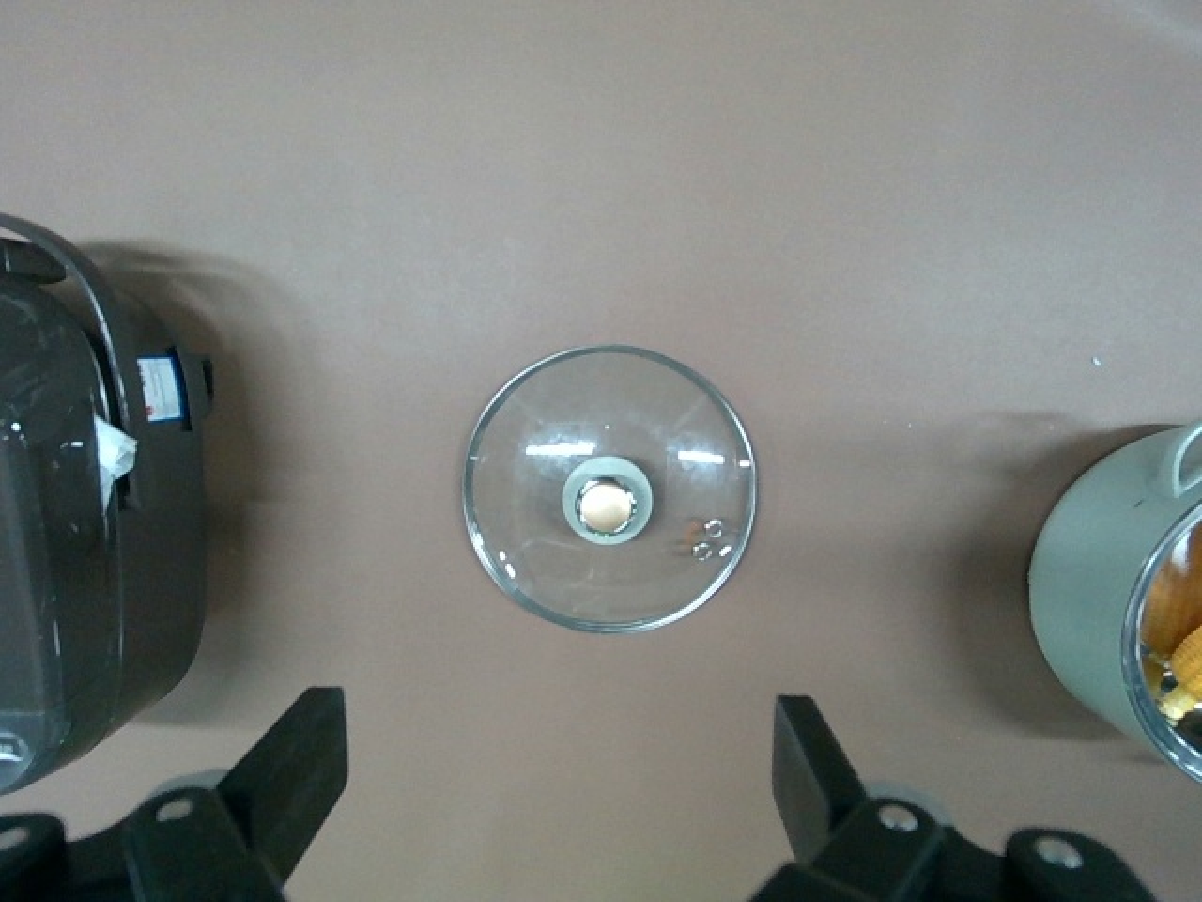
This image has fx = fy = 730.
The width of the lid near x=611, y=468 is 23.8 cm.
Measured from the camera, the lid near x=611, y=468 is 56.2 cm away.
